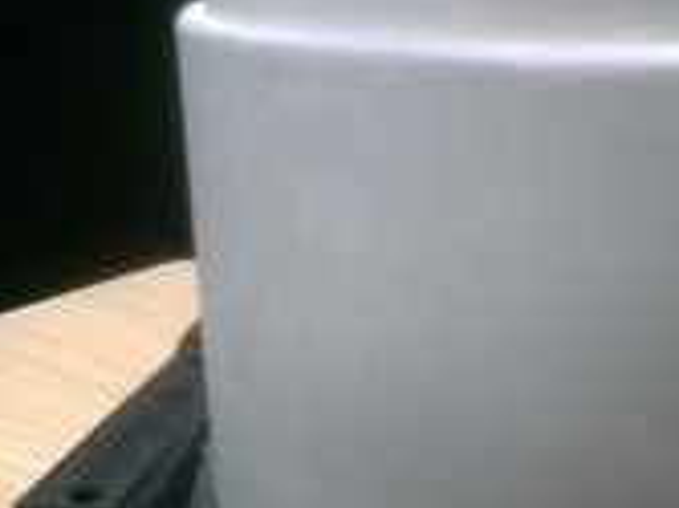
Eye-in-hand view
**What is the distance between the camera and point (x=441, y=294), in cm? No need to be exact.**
5 centimeters

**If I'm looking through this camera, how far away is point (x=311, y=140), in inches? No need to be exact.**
2 inches

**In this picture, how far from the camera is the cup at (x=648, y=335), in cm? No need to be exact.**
4 centimeters

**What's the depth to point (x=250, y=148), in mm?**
55 millimeters

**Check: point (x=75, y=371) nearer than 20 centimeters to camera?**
no

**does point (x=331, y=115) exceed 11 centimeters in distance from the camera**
no

